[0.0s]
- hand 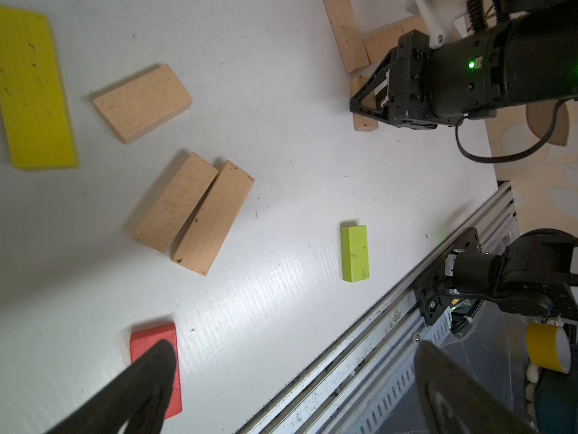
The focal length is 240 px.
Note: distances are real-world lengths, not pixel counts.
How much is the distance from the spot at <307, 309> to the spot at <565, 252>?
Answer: 12.1 inches.
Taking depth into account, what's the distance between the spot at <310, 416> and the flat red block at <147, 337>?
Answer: 7.2 inches.
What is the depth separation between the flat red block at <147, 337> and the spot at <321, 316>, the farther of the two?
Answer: 3.6 inches.
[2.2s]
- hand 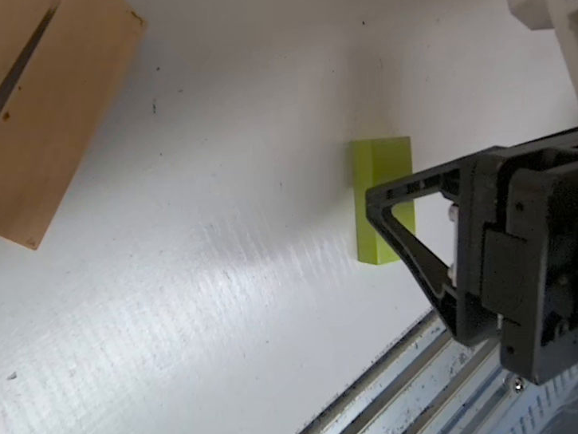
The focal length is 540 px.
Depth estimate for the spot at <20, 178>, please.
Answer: 6.7 inches.
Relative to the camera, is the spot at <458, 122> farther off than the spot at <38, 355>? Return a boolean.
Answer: True
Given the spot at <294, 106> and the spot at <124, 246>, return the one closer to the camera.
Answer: The spot at <124, 246>.
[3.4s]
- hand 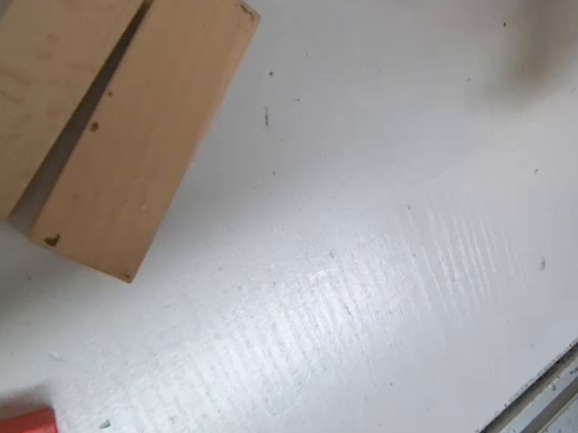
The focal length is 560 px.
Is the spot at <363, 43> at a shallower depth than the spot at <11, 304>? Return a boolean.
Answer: False
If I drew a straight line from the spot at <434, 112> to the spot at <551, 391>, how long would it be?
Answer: 5.7 inches.
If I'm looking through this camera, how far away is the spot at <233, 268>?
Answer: 7.8 inches.
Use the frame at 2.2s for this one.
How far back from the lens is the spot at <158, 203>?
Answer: 8.4 inches.
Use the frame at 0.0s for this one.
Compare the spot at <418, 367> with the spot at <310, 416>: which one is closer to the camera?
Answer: The spot at <418, 367>.
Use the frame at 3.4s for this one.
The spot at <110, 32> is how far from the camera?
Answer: 6.6 inches.
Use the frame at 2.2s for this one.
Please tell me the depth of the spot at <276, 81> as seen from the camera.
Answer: 9.5 inches.
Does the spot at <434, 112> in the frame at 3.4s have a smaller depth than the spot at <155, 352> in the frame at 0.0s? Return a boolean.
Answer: False
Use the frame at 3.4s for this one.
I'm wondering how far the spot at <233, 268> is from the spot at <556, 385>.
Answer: 7.1 inches.
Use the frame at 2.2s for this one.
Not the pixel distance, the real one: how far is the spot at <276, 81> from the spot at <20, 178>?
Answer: 4.6 inches.
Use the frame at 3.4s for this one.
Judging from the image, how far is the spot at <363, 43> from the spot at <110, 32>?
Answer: 3.6 inches.
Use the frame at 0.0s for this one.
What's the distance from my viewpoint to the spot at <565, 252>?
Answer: 10.7 inches.
